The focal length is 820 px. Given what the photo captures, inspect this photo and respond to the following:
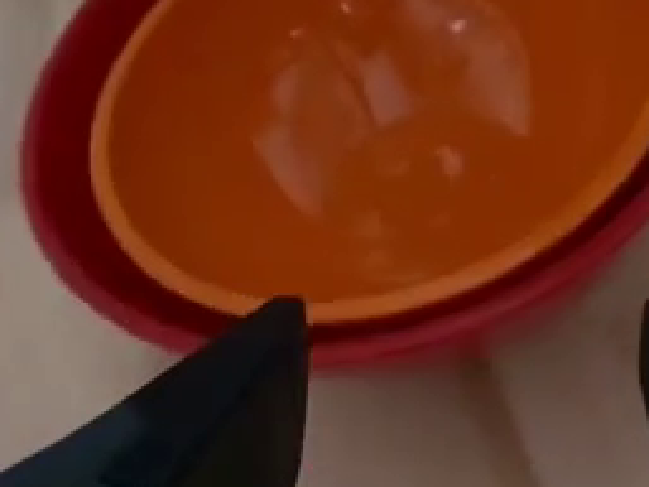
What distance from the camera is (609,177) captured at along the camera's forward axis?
0.23 meters

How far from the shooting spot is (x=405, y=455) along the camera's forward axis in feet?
1.03

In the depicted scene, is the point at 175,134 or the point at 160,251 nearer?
the point at 160,251

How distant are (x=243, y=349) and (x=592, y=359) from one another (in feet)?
0.81

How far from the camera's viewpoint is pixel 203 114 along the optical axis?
347mm

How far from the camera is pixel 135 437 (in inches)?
2.74

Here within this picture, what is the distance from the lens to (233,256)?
12.29 inches

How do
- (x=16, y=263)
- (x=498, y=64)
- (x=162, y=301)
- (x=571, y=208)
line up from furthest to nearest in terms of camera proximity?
(x=16, y=263), (x=498, y=64), (x=162, y=301), (x=571, y=208)

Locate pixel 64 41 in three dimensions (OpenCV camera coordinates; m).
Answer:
(-0.107, -0.085, 0.350)

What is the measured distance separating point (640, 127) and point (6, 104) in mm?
411

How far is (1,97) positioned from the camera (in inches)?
20.85

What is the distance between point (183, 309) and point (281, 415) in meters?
0.19

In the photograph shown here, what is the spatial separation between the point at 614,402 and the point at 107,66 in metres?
0.25

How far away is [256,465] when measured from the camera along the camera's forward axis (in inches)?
3.19

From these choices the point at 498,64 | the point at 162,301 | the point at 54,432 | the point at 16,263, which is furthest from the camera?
the point at 16,263

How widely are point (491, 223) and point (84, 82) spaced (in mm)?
177

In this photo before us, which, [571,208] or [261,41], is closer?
[571,208]

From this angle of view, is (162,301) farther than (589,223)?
Yes

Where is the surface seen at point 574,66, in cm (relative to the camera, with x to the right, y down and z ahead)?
(9.4, -6.7, 29.6)

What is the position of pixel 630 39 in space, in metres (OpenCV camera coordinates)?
(0.106, -0.071, 0.270)

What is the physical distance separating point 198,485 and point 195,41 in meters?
0.31

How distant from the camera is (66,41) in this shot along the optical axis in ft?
1.15

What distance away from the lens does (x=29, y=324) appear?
0.42 meters
